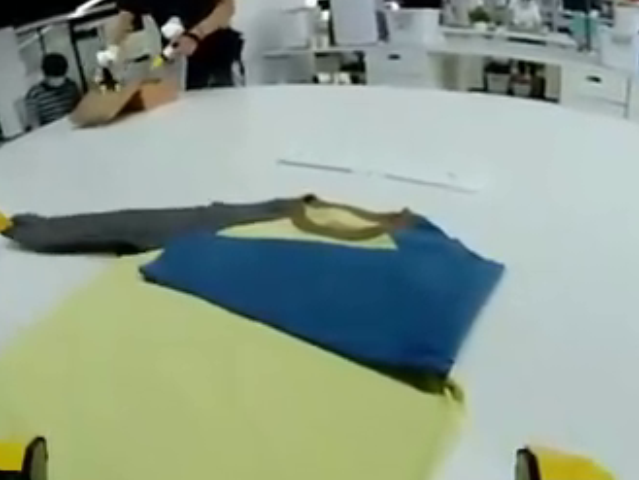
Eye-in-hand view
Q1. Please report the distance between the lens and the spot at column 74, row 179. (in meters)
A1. 0.708 m.

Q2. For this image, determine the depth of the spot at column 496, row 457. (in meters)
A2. 0.193 m.

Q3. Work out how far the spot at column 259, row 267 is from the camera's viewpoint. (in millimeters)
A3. 369 mm.

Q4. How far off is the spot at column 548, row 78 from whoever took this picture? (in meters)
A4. 3.897 m.

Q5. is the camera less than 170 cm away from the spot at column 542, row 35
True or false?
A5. False.

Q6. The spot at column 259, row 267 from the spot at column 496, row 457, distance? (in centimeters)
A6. 25.4 cm.

